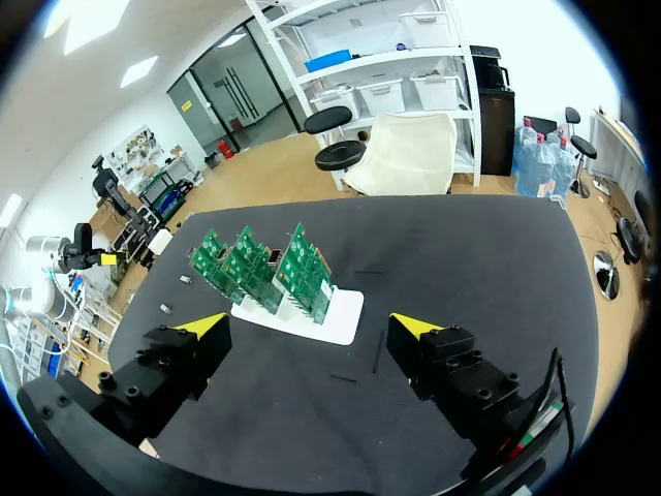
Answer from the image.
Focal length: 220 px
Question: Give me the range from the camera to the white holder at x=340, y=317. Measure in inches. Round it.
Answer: roughly 11 in

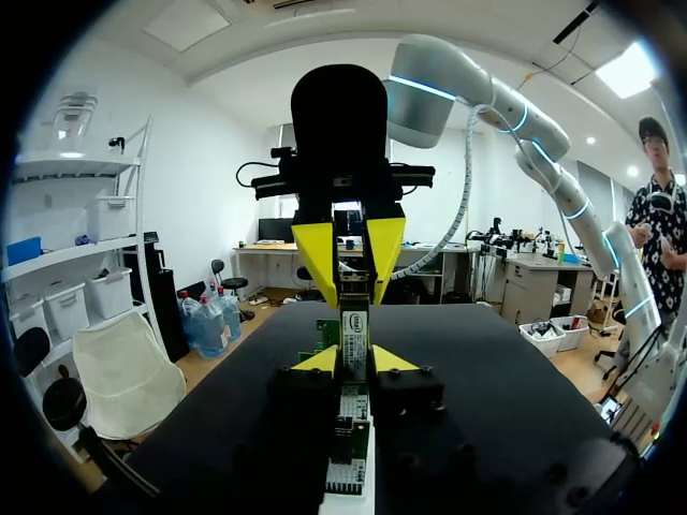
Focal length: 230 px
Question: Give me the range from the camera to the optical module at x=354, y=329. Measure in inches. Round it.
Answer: roughly 4 in

